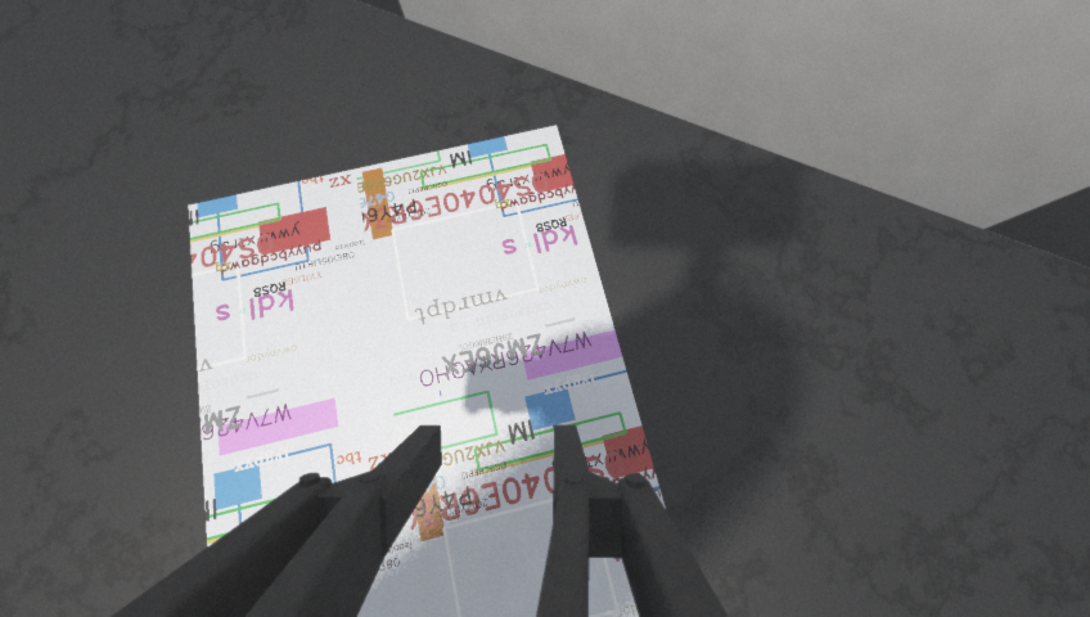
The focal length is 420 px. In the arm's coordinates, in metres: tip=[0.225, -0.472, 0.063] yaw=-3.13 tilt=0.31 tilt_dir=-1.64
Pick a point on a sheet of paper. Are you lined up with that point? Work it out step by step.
Sheet of paper: at (409, 342)
Going straight down, the gripper lands at: (511, 434)
Error right in the picture ≈ -0.053 m
Error up in the picture ≈ 0.046 m
Picture right, in the arm's axes = (cos(yaw), sin(yaw)) = (cos(-3.13), sin(-3.13)) = (-1.000, -0.012)
Picture up, in the arm's axes = (-sin(yaw), cos(yaw)) = (0.012, -1.000)
Move = error right × picture right + error up × picture up = -0.053 × (-1.000, -0.012) + 0.046 × (0.012, -1.000) = (0.054, -0.045) m
Target = tip + move = (0.225, -0.472) + (0.054, -0.045) = (0.279, -0.517) m
Length of the move = √(0.054² + (-0.045)²) = 0.070 m
Lined up (within 0.02 m)? 0.070 ≥ 0.02, so no
